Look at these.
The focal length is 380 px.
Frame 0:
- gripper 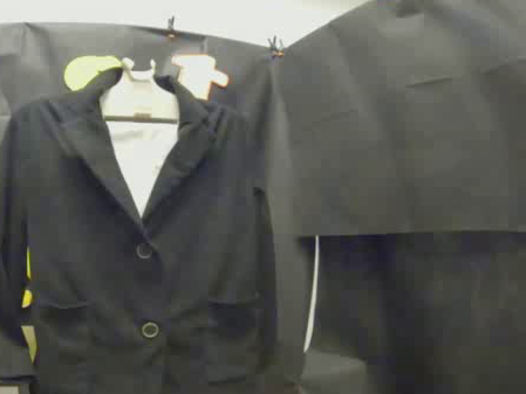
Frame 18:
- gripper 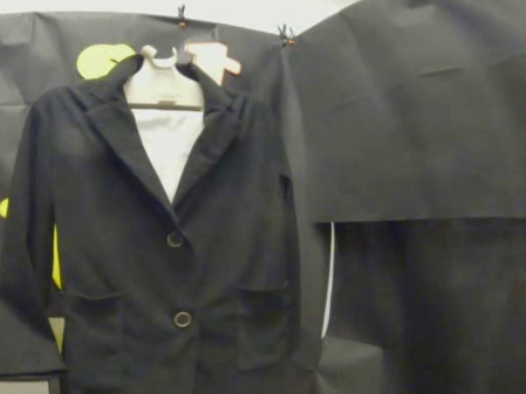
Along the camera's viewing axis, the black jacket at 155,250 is 48.7 cm out.
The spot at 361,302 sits 110.2 cm from the camera.
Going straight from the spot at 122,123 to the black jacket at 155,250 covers 21.6 cm.
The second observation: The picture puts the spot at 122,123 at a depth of 51.1 cm.
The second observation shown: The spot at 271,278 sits 56.5 cm from the camera.
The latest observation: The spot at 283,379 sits 53.7 cm from the camera.
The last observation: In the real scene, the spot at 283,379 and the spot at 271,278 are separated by 18.6 cm, point to point.
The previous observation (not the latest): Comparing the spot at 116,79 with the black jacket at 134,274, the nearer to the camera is the black jacket at 134,274.
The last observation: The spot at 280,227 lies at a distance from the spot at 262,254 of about 6.1 cm.
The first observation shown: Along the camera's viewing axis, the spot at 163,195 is 53.3 cm out.
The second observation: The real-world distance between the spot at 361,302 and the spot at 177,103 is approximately 85.7 cm.
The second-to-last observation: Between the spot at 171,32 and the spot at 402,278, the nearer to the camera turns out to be the spot at 402,278.
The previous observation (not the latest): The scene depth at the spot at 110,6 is 106.0 cm.
